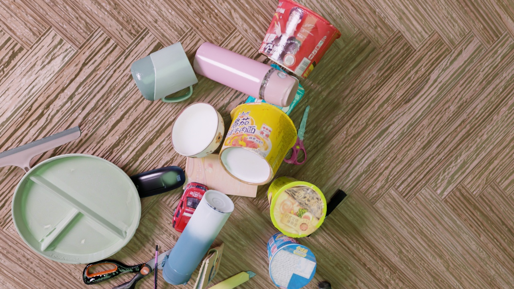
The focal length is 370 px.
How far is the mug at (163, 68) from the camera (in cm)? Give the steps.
Opposite edges: (139, 90), (191, 65)
Real size across the line of sight: about 11.2 cm
Size in the image = sqrt((191 - 139)^2 + (90 - 65)^2) = 58 px
Depth = focal length * real size / size in the image = 370 * 11.2 / 58 = 71.4 cm
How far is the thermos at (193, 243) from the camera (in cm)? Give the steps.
Opposite edges: (223, 193), (170, 284)
Real size across the line of sight: about 20.9 cm
Size in the image = sqrt((223 - 170)^2 + (284 - 193)^2) = 105 px
Depth = focal length * real size / size in the image = 370 * 20.9 / 105 = 73.6 cm
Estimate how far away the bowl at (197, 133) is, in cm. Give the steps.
Opposite edges: (197, 102), (197, 157)
Real size across the line of sight: about 11.1 cm
Size in the image = 157 - 102 = 55 px
Depth = focal length * real size / size in the image = 370 * 11.1 / 55 = 74.7 cm
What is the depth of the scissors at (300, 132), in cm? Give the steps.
Opposite edges: (309, 106), (286, 162)
Real size across the line of sight: about 13.2 cm
Size in the image = sqrt((309 - 286)^2 + (162 - 106)^2) = 61 px
Depth = focal length * real size / size in the image = 370 * 13.2 / 61 = 80.1 cm
